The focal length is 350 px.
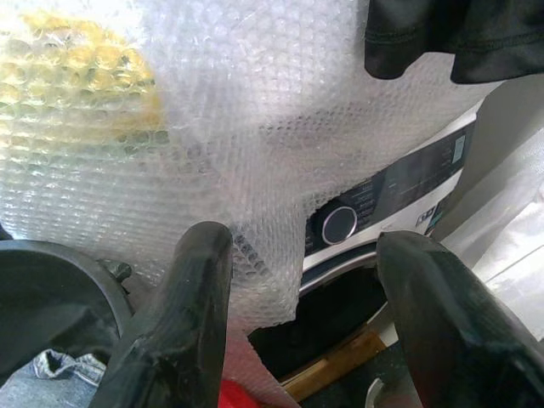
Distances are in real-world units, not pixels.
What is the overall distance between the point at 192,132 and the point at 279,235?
11.6cm

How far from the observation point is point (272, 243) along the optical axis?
241 mm

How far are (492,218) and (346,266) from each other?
0.268 m

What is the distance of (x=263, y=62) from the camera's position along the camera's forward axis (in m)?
0.183

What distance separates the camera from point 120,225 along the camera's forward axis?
7.80 inches

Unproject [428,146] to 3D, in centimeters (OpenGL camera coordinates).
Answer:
(19.6, 7.4, -44.2)

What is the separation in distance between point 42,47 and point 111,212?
9.0 centimetres

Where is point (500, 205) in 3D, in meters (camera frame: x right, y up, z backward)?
(0.349, -0.001, -0.533)

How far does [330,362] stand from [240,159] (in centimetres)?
72.1

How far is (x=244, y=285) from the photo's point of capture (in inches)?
9.29

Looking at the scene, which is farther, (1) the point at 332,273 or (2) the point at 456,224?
(2) the point at 456,224

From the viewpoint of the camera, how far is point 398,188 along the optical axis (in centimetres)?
45.2

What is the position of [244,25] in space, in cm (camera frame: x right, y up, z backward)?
(-1.5, 8.4, -16.2)

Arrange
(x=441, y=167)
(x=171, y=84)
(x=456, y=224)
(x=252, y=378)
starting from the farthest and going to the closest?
(x=456, y=224) → (x=441, y=167) → (x=252, y=378) → (x=171, y=84)

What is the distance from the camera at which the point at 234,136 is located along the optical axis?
0.190 metres

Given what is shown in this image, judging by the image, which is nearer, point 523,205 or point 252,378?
point 252,378

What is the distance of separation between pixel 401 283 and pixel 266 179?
163 mm

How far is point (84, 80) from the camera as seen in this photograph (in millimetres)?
134

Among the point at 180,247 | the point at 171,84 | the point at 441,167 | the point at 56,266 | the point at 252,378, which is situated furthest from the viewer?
the point at 441,167

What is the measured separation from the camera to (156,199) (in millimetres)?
181

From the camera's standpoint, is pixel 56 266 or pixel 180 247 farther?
pixel 56 266

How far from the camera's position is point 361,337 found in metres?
0.804

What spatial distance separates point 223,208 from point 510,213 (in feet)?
1.654
